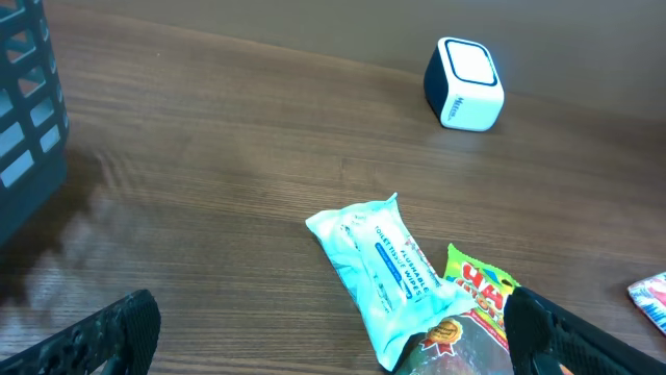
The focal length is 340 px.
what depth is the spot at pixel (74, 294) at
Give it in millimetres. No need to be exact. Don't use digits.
two hundred eighteen millimetres
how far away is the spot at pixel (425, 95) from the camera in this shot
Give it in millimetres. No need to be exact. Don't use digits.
five hundred fifty millimetres
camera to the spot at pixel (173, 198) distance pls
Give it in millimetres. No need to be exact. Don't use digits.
two hundred ninety-two millimetres
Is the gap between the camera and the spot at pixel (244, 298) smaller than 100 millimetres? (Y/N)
N
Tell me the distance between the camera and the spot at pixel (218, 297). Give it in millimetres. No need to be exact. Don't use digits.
two hundred thirty-eight millimetres
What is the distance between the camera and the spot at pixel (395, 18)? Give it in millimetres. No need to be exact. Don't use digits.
five hundred forty-eight millimetres
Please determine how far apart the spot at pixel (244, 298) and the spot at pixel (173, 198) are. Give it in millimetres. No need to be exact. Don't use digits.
one hundred fifteen millimetres
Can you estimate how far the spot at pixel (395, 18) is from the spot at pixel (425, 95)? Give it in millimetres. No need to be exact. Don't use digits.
one hundred thirty-four millimetres
